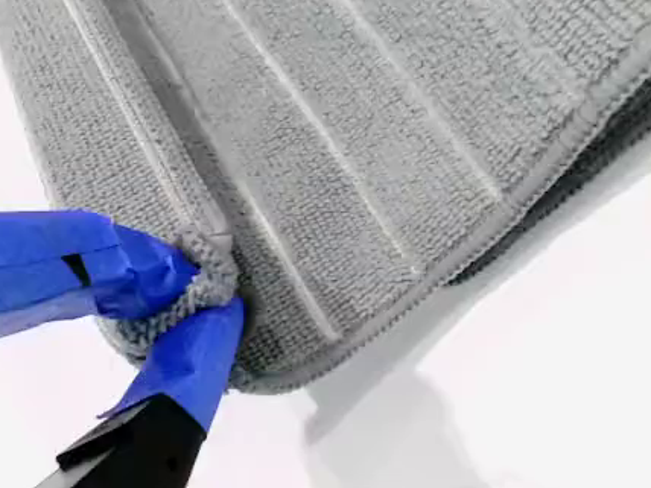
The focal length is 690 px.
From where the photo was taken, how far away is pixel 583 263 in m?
0.155

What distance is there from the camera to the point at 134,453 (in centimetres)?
9.1

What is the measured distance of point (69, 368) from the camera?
0.859 ft

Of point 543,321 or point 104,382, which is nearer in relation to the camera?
point 543,321

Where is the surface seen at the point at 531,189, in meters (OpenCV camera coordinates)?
(0.038, -0.010, 0.129)

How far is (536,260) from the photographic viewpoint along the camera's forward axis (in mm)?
161

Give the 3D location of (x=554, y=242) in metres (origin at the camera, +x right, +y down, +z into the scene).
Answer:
(0.051, 0.000, 0.158)

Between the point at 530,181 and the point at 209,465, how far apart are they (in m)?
0.147

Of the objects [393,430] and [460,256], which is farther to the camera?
[393,430]

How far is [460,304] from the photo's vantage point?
0.564 ft

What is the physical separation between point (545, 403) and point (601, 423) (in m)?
0.012

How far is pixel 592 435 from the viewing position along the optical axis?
0.508 feet

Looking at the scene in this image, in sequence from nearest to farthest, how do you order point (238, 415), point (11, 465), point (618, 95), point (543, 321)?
point (618, 95)
point (543, 321)
point (238, 415)
point (11, 465)

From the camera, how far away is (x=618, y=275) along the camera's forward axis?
0.151 meters

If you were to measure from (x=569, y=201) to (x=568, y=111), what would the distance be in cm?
3.6

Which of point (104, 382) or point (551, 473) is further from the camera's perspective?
point (104, 382)

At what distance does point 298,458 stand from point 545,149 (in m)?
0.120

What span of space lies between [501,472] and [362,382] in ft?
0.135

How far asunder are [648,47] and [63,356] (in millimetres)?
226

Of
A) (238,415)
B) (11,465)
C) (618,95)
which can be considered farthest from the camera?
(11,465)

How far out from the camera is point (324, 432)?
19.7 cm

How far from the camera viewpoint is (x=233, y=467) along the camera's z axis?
217 millimetres

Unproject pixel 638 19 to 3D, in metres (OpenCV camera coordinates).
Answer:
(0.053, -0.038, 0.120)
